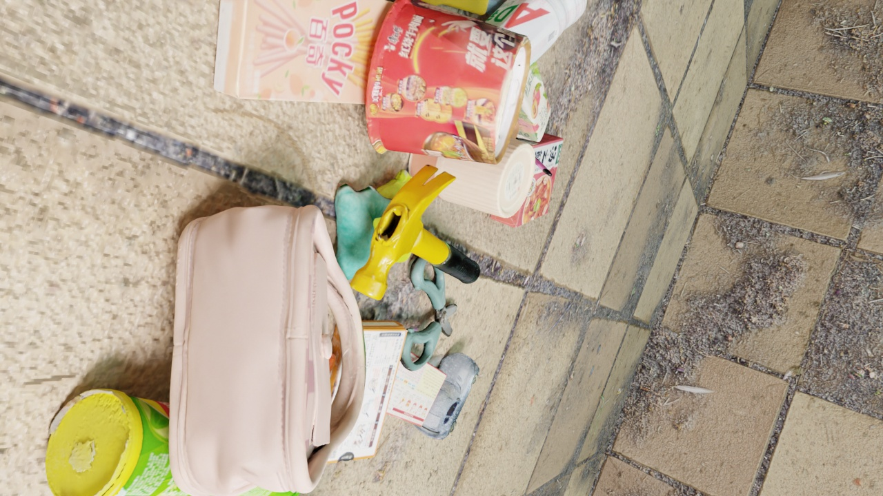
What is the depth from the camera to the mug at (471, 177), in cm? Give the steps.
Opposite edges: (409, 172), (535, 154)
Physical size across the view ≈ 13.2 cm
Apparent size = sqrt((535 - 409)^2 + (172 - 154)^2) = 127 px
Focal length ≈ 630 px
Depth = focal length * physical size / apparent size = 630 * 13.2 / 127 = 65.5 cm
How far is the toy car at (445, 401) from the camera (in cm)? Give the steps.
Opposite edges: (464, 354), (428, 436)
Physical size across the view ≈ 12.1 cm
Apparent size = sqrt((464 - 428)^2 + (436 - 354)^2) = 90 px
Depth = focal length * physical size / apparent size = 630 * 12.1 / 90 = 84.7 cm
